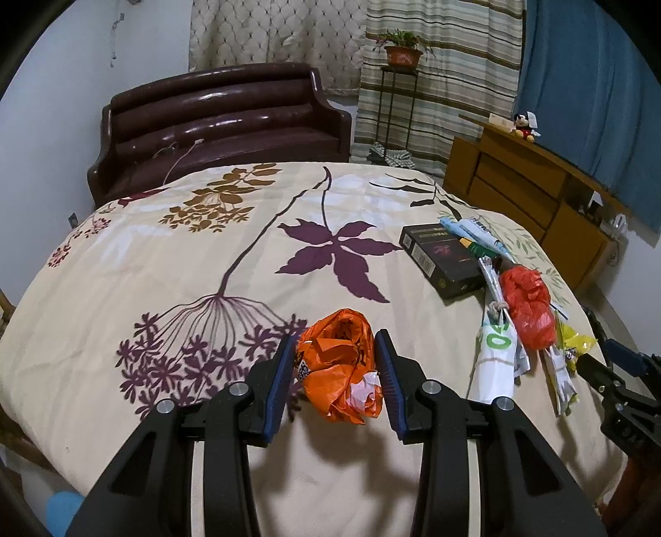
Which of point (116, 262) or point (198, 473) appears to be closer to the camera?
point (198, 473)

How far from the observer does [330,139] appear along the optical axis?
1658 millimetres

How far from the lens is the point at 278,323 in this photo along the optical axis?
184 millimetres

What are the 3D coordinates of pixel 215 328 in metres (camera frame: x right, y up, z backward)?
(-0.089, -0.038, -0.173)

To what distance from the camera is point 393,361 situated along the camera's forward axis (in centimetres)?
9.5

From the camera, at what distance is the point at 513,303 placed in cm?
18.3

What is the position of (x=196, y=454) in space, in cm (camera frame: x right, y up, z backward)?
(-7.9, -10.2, -10.4)

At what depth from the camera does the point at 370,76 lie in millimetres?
1742

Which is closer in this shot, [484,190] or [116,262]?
[116,262]

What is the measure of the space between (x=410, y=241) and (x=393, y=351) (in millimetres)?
172

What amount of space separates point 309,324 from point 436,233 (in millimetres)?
166

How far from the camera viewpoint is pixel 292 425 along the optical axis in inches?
5.14

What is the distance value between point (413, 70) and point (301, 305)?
210.5cm

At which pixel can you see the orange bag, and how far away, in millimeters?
(339,368), 104 millimeters

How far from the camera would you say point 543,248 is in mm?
1053

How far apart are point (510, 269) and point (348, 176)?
324 millimetres

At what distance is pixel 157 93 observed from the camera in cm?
118.2

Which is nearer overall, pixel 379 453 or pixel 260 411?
pixel 260 411
